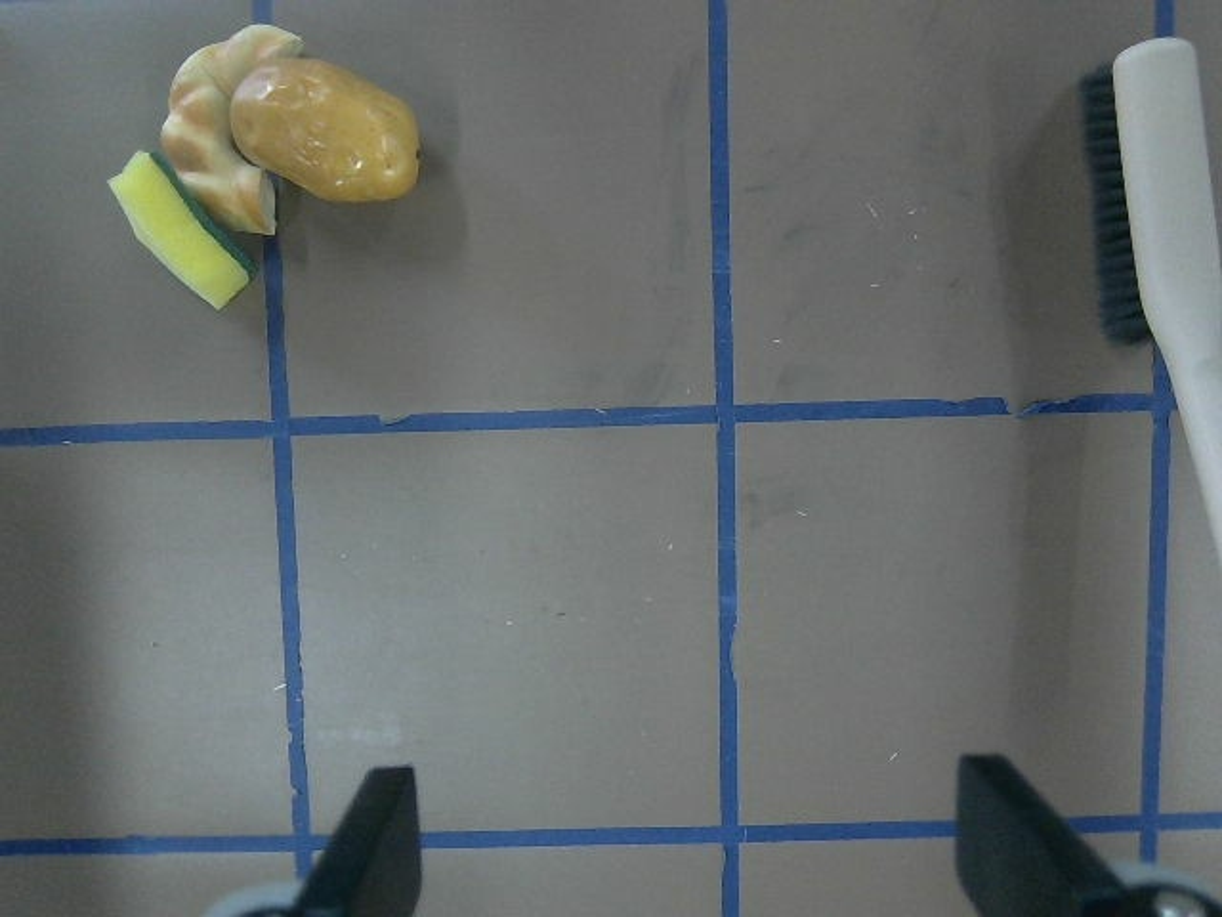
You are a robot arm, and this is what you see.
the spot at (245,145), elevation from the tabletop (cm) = 4
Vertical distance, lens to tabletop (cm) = 48
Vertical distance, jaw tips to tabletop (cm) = 33
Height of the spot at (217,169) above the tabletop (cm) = 3
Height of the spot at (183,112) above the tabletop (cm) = 3
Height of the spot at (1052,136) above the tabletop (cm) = 0
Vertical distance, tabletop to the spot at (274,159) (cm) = 4
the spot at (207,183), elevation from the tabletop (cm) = 3
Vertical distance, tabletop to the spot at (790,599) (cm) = 0
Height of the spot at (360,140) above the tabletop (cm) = 4
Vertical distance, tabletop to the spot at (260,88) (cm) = 5
